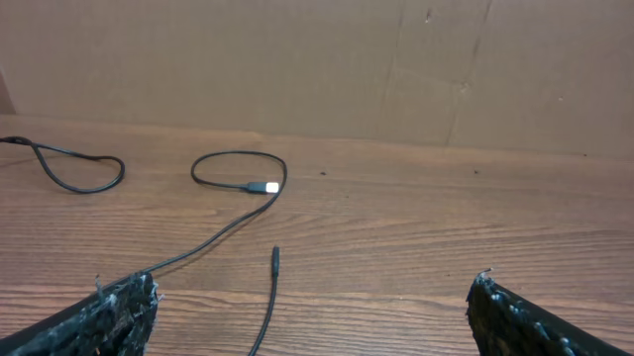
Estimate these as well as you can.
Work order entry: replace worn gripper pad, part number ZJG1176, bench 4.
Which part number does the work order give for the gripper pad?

The work order gives the part number ZJG1176.

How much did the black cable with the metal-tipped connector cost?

The photo can't show what the cable cost, so I can't tell.

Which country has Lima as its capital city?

Lima is the capital city of Peru.

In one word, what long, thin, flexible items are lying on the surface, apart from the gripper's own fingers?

Cables

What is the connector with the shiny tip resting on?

It is resting on a brown surface with a wood-grain look.

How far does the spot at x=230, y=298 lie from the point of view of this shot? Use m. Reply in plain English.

The spot at x=230, y=298 is at a depth of 0.287 meters.

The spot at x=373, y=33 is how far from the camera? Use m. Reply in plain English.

The spot at x=373, y=33 sits 0.542 meters from the camera.

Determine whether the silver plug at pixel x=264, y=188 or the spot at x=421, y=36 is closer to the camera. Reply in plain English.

When the silver plug at pixel x=264, y=188 and the spot at x=421, y=36 are compared by distance to the camera, the closer is the silver plug at pixel x=264, y=188.

